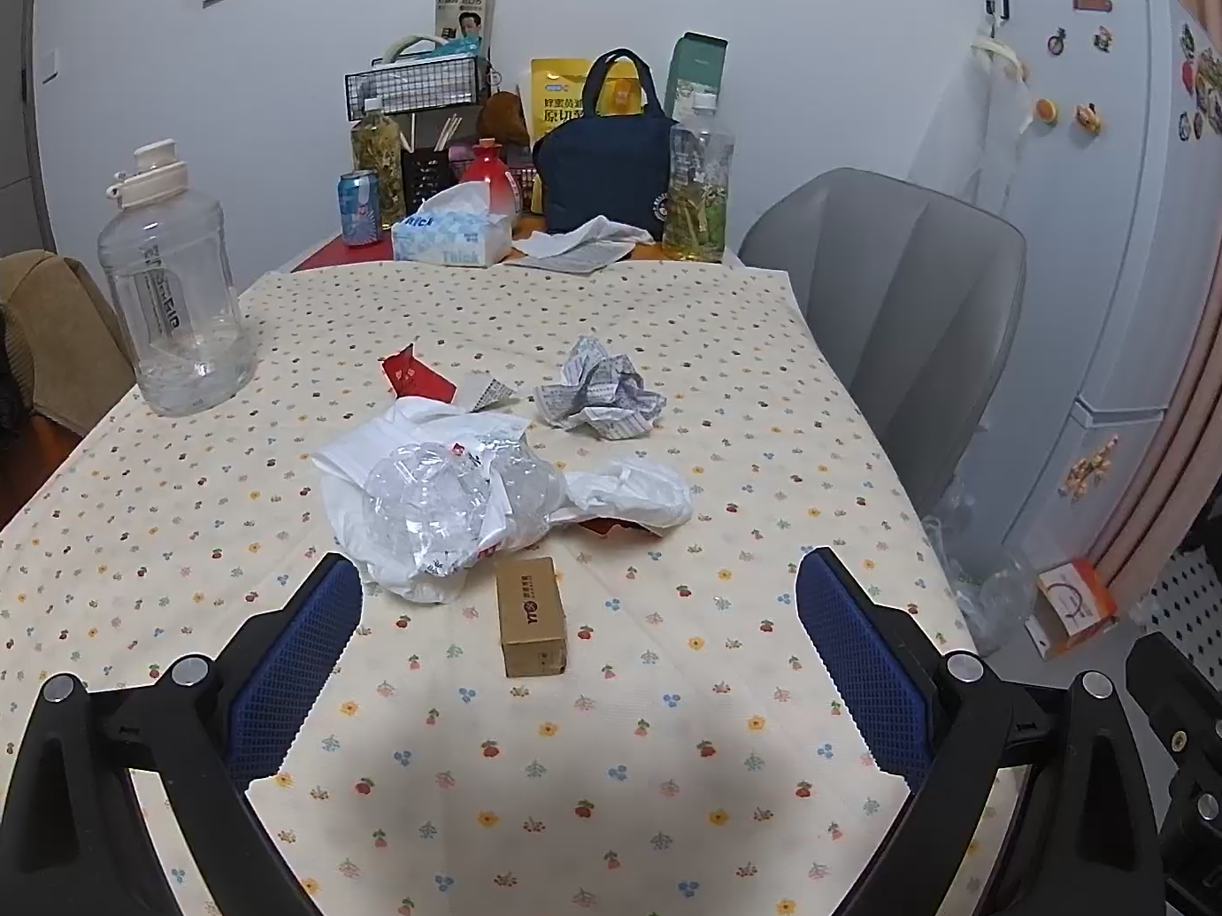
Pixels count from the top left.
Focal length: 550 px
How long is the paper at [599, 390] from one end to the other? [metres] 0.070 metres.
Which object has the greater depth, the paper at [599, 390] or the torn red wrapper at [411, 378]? I'd go with the torn red wrapper.
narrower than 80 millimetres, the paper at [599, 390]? yep
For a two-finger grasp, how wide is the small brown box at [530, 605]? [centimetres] 2.6 centimetres, roughly.
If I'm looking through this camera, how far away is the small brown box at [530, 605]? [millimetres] 217 millimetres from the camera.
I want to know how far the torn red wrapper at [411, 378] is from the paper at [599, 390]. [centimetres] About 15.7 centimetres.
